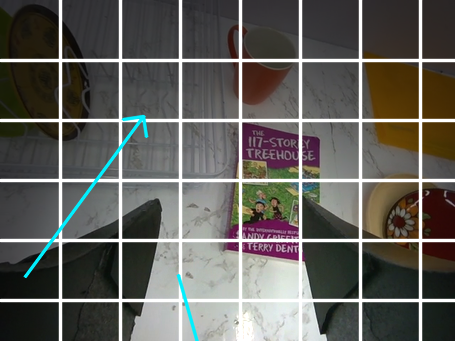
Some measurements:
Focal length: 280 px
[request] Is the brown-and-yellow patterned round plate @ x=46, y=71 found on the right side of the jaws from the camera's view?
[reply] no
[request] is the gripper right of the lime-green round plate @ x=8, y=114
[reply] yes
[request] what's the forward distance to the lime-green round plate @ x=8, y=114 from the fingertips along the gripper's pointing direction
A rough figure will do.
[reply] Around 173 mm to go.
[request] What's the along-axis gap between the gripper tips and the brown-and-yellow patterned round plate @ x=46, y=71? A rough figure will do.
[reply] Approximately 223 mm.
